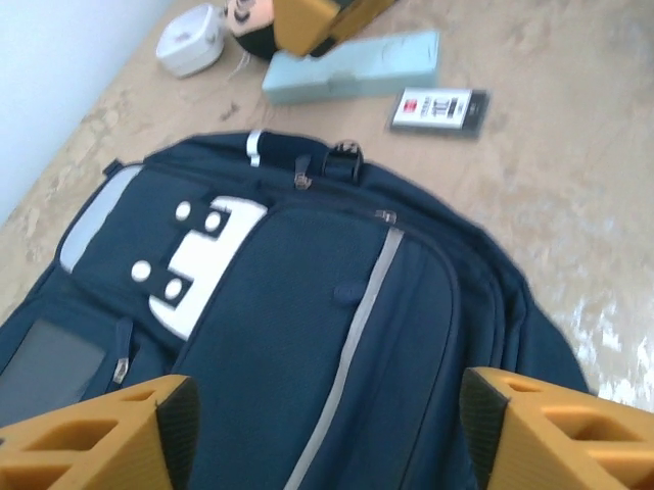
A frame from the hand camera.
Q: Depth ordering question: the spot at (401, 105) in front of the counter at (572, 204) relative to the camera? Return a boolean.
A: False
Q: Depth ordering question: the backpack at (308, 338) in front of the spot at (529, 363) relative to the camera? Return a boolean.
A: False
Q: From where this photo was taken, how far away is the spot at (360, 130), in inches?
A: Approximately 16.3 in
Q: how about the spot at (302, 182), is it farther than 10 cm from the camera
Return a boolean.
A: True
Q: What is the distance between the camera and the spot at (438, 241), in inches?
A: Approximately 9.8 in
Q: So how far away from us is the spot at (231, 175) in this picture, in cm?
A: Approximately 33.9 cm
